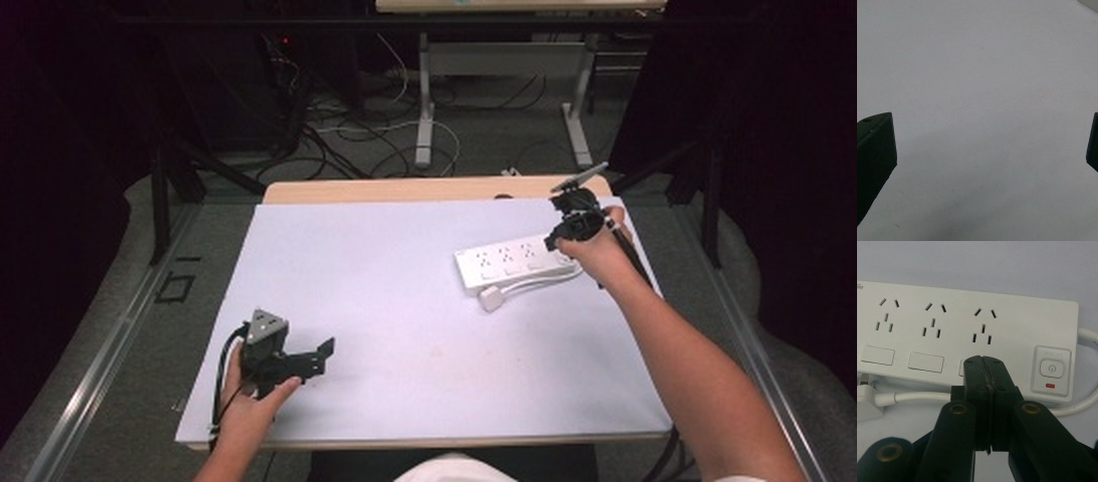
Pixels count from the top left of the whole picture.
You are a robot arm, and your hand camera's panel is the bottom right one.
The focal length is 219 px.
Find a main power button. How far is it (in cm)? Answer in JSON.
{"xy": [1050, 367], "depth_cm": 17.1}
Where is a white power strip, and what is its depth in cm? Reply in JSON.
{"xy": [950, 337], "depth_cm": 18.7}
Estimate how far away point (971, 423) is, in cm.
6.6
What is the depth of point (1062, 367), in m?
0.170
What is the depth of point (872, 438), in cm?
20.4
